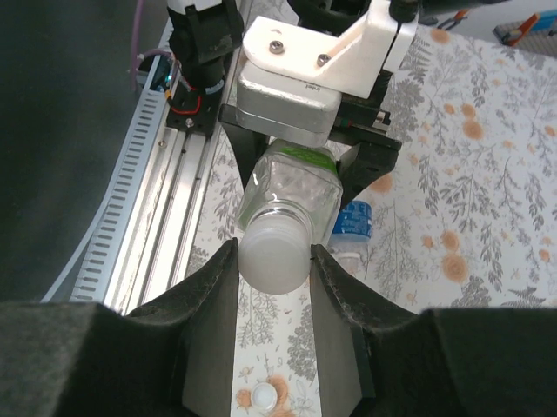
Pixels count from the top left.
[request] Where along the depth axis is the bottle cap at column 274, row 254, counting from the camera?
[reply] 5.4 inches.
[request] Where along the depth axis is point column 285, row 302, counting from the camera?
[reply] 17.7 inches.
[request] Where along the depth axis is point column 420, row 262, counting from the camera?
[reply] 19.7 inches.
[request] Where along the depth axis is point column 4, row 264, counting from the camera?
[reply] 16.3 inches.
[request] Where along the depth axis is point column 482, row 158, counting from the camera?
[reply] 23.1 inches.
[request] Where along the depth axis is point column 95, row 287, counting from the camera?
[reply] 16.6 inches.
